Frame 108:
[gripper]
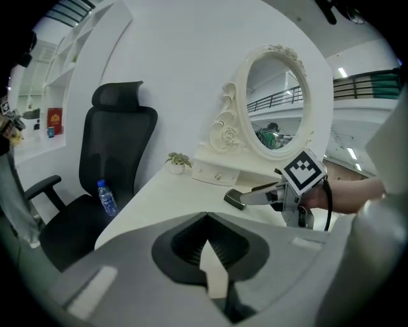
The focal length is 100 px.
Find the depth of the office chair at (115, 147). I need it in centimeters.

36.9 centimeters

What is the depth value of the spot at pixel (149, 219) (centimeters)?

15.5 centimeters

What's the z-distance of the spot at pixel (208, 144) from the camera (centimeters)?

41.9 centimeters

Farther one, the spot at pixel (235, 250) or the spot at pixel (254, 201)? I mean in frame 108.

the spot at pixel (254, 201)

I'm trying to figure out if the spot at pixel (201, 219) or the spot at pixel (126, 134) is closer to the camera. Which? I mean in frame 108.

the spot at pixel (201, 219)

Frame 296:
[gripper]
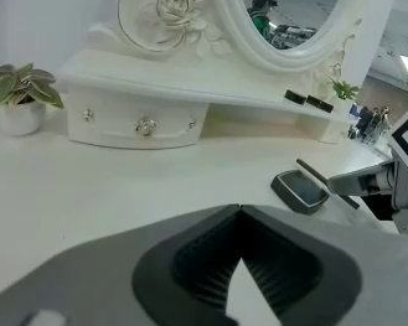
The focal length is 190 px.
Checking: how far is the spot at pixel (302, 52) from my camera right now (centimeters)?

37.6 centimeters

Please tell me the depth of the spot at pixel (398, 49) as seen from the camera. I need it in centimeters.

208.1 centimeters

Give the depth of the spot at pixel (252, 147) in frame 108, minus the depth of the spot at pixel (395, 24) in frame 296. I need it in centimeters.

-117.9 centimeters

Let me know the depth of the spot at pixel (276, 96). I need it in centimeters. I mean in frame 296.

35.9 centimeters

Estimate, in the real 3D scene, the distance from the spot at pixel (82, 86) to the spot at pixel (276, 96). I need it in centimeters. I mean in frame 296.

34.5 centimeters

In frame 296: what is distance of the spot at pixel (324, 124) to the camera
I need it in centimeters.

44.8 centimeters

